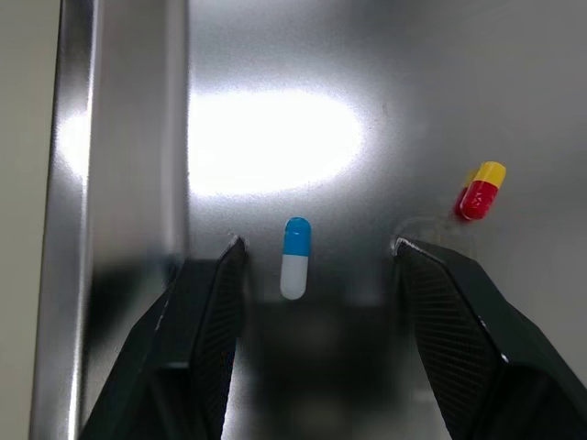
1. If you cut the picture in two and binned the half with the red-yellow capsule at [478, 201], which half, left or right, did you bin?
right
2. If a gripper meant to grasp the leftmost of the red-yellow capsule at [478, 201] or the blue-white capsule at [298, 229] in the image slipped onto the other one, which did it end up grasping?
the red-yellow capsule
